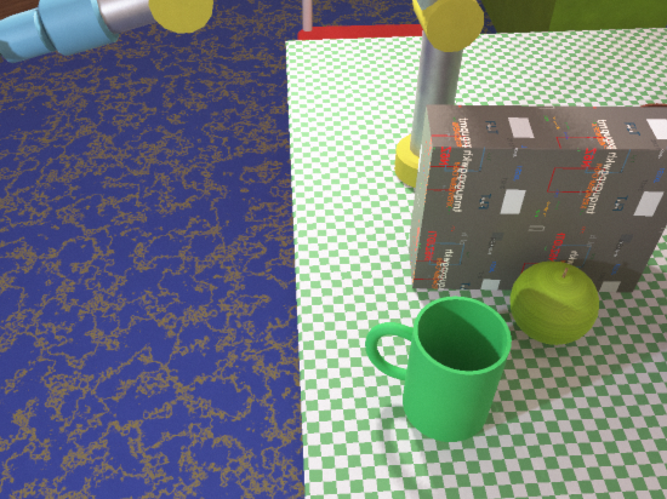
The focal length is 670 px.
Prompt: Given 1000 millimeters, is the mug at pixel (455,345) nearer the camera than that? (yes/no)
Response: yes

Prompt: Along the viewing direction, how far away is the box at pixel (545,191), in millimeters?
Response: approx. 561 millimeters

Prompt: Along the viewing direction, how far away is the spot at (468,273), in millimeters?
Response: approx. 635 millimeters

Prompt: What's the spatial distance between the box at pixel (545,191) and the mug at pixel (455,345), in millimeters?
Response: approx. 148 millimeters

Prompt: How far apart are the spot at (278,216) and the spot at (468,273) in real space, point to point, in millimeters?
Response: approx. 1452 millimeters

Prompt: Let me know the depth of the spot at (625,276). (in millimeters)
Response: approx. 636 millimeters

